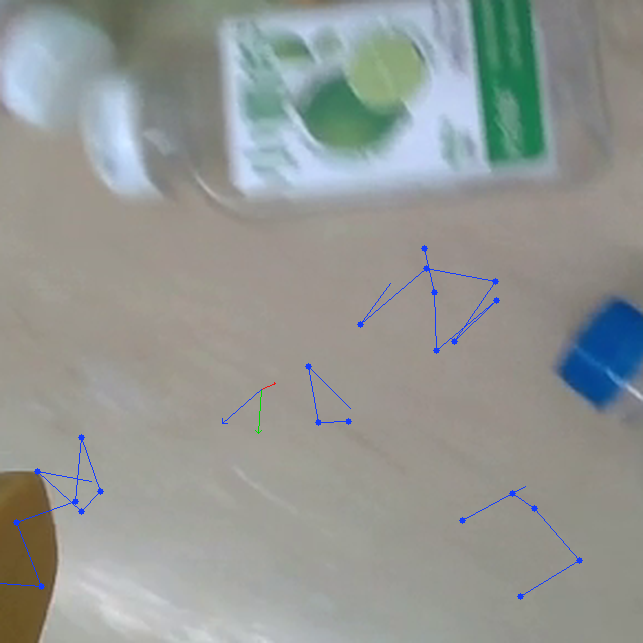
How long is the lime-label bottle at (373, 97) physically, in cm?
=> Approximately 15.5 cm.
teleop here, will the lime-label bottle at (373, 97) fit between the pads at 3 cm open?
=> No.
